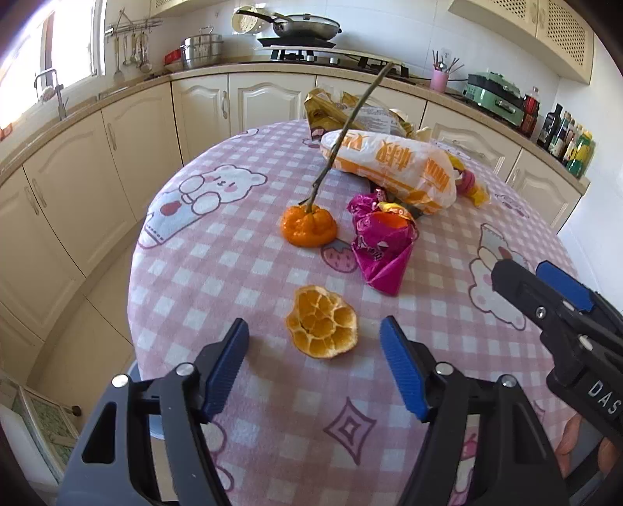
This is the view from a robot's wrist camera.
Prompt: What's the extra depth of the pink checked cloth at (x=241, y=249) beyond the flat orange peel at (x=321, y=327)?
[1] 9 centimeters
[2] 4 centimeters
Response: [2] 4 centimeters

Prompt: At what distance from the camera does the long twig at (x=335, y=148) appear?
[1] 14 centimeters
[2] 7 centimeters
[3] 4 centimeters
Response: [1] 14 centimeters

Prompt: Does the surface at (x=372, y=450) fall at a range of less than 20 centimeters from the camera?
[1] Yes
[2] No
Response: [1] Yes

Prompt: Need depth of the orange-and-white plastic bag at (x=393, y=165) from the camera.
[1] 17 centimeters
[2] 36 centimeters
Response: [1] 17 centimeters

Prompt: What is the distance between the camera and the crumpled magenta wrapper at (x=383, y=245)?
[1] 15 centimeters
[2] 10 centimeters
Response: [1] 15 centimeters

